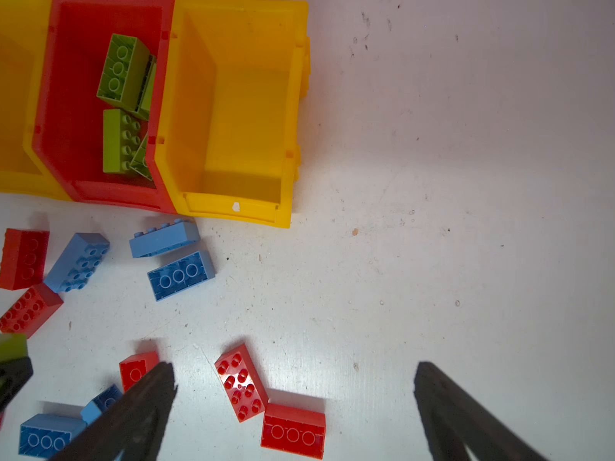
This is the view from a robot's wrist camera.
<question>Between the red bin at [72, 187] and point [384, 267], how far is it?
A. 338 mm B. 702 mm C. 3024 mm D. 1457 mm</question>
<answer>A.</answer>
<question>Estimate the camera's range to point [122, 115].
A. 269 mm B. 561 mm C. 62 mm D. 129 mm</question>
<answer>A.</answer>
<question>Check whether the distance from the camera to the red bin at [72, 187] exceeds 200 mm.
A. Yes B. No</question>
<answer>A.</answer>
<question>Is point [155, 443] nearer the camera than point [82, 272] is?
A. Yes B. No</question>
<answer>A.</answer>
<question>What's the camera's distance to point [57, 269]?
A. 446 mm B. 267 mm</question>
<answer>B.</answer>
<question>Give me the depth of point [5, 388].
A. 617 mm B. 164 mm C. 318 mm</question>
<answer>B.</answer>
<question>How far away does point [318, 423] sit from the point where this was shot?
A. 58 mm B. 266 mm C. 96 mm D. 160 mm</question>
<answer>B.</answer>
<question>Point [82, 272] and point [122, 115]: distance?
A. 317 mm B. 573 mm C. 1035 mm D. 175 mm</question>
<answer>D.</answer>
